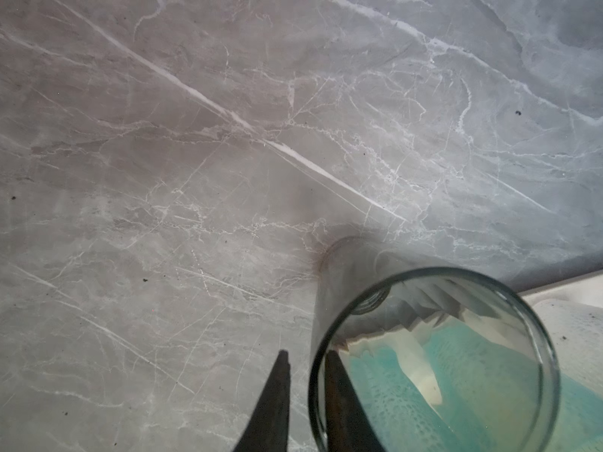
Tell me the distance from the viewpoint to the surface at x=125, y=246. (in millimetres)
225
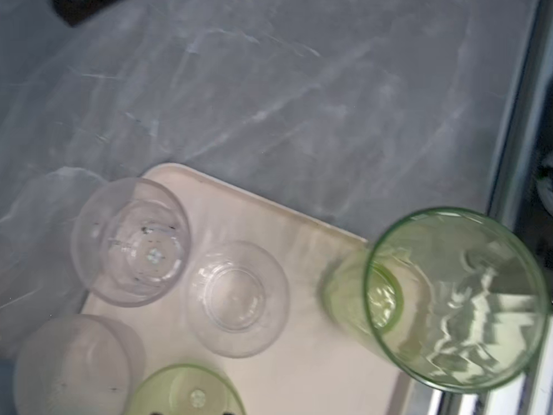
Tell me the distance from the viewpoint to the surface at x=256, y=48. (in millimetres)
384
